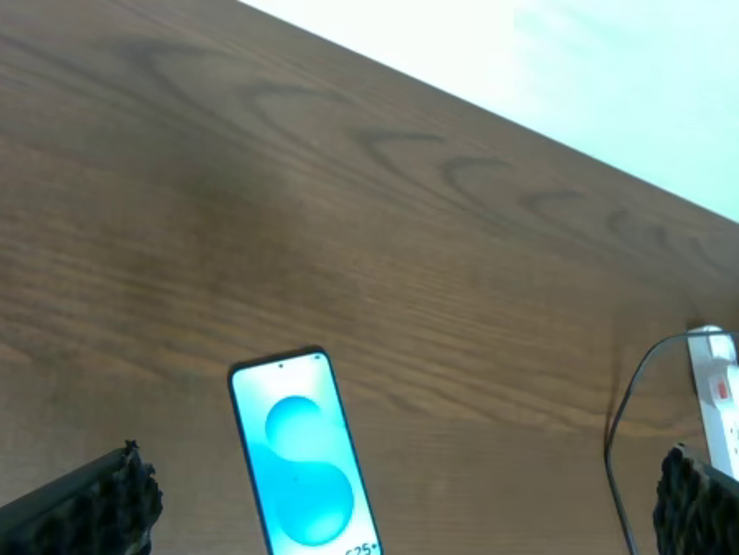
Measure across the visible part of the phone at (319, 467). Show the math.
Actual size ≈ 7.4 cm
Endpoints: (253, 484), (357, 458)
Size in pixels = √((357 - 253)² + (484 - 458)²) = 107 px
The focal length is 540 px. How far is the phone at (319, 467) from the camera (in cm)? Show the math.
Distance from the camera = focal length · actual size / size in pixels = 540 · 7.4 / 107 = 37.3 cm
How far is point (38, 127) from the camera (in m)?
0.37
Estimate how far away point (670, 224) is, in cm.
72.4
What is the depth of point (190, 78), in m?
0.44
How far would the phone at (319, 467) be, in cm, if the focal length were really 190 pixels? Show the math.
Distance from the camera = focal length · actual size / size in pixels = 190 · 7.4 / 107 = 13.1 cm
